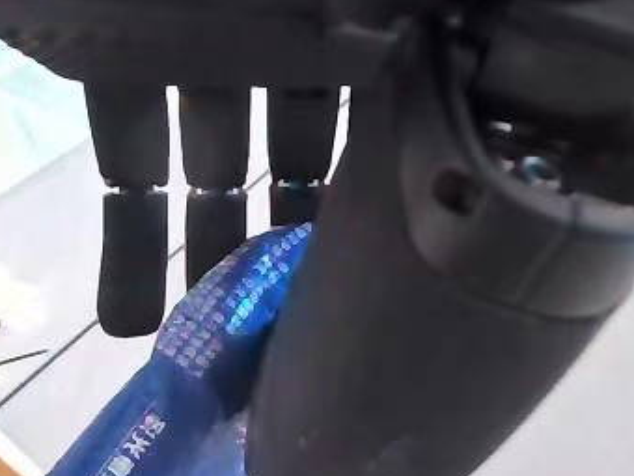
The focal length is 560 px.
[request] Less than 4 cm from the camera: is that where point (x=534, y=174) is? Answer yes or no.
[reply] no
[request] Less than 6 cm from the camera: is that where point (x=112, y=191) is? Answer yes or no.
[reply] no
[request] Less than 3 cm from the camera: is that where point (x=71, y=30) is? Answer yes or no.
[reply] no
